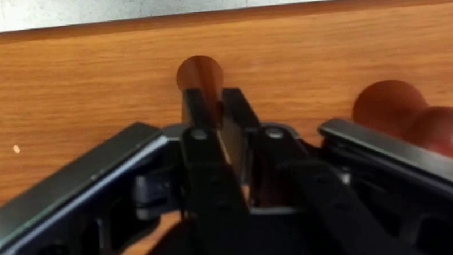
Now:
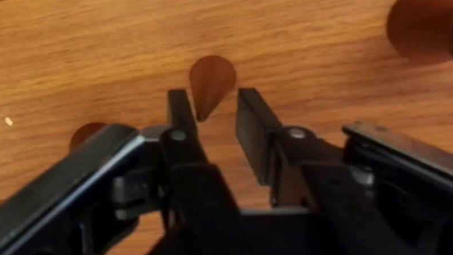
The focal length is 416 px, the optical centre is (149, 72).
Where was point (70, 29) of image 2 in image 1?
[86, 75]
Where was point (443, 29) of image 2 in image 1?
[397, 126]
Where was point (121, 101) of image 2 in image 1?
hidden
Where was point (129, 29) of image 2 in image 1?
[139, 82]
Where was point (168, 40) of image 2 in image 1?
[172, 96]
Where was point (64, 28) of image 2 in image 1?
[81, 73]
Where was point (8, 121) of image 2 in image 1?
[15, 148]
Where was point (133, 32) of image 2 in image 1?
[143, 85]
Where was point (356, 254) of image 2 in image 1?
on the gripper
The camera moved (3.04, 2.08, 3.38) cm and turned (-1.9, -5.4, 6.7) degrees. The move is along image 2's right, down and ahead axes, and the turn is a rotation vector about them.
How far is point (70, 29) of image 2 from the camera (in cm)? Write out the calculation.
In image 1: (86, 75)
Lens distortion: small
Without the rotation = (86, 75) rotated by (1.9, 5.4, -6.7) degrees = (126, 66)
Disparity in x = 126 - 70 = 56 px
Pixels from centre = 126 - 149 = -23 px
Depth = (focal length · move right - pixels from centre · move ahead) / disparity = (416 · 3.04 - (-23) · 3.38) / 56 = (1264.64 - (-77.74)) / 56 = 1342.38 / 56 = 24.0 cm
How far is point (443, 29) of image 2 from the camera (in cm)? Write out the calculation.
In image 1: (397, 126)
Lens distortion: small
Without the rotation = (397, 126) rotated by (1.9, 5.4, -6.7) degrees = (457, 82)
Disparity in y = 82 - 29 = 53 px
Pixels from centre = 82 - 72 = 10 px
Depth = (focal length · move down - pixels from centre · move ahead) / disparity = (416 · 2.08 - 10 · 3.38) / 53 = (865.28 - 33.8) / 53 = 831.48 / 53 = 15.7 cm
